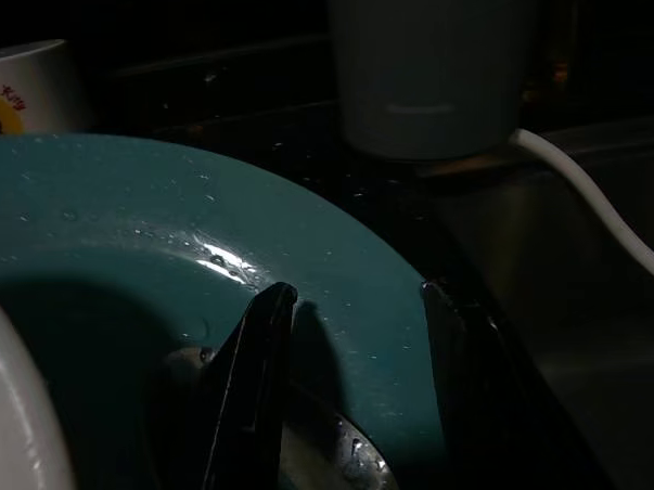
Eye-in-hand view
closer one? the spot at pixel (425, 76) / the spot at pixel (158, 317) The spot at pixel (158, 317).
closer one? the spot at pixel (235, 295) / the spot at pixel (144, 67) The spot at pixel (235, 295).
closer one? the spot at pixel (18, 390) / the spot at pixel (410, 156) The spot at pixel (18, 390).
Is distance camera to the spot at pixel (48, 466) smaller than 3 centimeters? No.
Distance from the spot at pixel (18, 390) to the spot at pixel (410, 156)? 22.6 centimeters.
